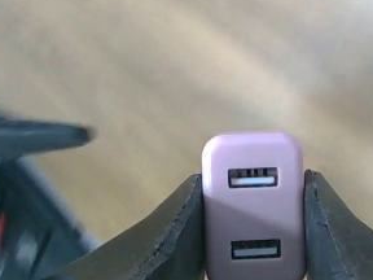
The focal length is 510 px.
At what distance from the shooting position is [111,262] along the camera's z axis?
3.52 inches

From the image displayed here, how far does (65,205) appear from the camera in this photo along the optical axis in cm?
48.5

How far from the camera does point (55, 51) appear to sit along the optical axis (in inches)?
18.84

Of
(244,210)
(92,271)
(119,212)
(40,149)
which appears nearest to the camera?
(92,271)

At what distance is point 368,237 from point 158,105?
0.988 ft

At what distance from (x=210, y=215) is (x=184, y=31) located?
10.32 inches

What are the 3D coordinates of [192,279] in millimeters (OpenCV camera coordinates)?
(1, 21, 78)

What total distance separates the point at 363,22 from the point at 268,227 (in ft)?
0.67

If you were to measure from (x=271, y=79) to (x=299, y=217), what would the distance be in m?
0.20

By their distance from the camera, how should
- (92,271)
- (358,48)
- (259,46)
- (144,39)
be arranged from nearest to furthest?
(92,271), (358,48), (259,46), (144,39)

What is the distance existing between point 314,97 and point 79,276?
0.771ft

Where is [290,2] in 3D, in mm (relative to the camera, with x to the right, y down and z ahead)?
(63, -84, 301)

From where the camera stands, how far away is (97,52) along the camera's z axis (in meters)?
0.44

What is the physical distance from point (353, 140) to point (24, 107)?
1.140 ft

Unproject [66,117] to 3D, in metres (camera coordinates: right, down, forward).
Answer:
(-0.103, -0.020, 0.473)

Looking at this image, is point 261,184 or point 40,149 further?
point 40,149

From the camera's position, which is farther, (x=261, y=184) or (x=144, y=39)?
(x=144, y=39)

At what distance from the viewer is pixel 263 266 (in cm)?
8.3

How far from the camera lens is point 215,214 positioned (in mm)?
110

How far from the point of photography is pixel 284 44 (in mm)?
307

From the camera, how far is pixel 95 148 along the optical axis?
0.45m

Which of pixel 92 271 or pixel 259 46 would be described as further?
pixel 259 46

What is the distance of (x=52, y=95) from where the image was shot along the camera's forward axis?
487 mm
